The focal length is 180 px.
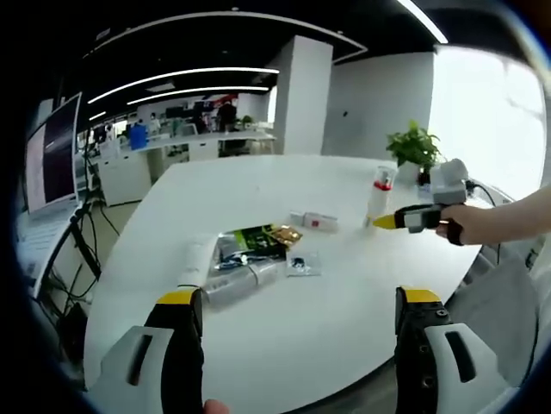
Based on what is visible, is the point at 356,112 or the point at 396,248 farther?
the point at 356,112

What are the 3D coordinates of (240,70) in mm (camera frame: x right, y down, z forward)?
(-1411, -3775, 3598)

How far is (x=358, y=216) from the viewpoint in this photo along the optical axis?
505 mm

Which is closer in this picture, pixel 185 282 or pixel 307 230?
pixel 185 282

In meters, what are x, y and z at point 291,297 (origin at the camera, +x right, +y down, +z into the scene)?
(-0.003, 0.129, 0.258)

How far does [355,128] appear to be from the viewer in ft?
9.300

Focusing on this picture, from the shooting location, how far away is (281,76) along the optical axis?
2.410 metres

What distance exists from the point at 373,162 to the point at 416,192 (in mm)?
628

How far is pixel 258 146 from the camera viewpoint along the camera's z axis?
3325mm

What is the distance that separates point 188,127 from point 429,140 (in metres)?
3.680

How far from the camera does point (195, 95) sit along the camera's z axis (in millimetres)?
4020

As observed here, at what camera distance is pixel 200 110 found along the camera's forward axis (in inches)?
148.21

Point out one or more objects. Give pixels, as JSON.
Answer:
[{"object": "dark monitor", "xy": [53, 154]}]

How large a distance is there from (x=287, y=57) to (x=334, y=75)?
1.298 m

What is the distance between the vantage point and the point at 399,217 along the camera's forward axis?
291mm

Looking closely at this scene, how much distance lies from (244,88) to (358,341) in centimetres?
614.0

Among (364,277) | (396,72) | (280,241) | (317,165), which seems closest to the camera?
(364,277)

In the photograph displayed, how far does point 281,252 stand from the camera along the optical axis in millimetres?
345
